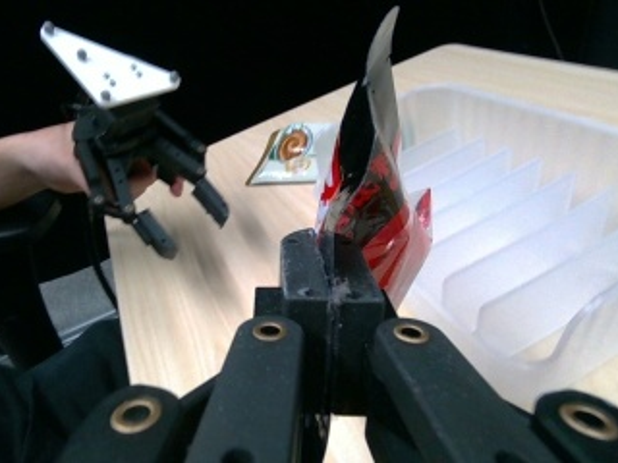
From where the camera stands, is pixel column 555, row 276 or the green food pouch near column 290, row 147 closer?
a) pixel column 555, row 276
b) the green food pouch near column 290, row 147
a

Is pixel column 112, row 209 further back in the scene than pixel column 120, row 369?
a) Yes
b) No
b

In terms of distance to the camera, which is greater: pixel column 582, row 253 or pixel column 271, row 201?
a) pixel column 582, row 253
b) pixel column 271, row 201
b

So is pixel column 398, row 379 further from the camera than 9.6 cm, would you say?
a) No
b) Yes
a

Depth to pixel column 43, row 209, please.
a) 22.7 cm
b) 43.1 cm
b

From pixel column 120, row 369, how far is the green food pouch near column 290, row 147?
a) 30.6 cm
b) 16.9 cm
a

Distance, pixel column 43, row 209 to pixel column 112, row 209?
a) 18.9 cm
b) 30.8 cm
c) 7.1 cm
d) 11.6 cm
a

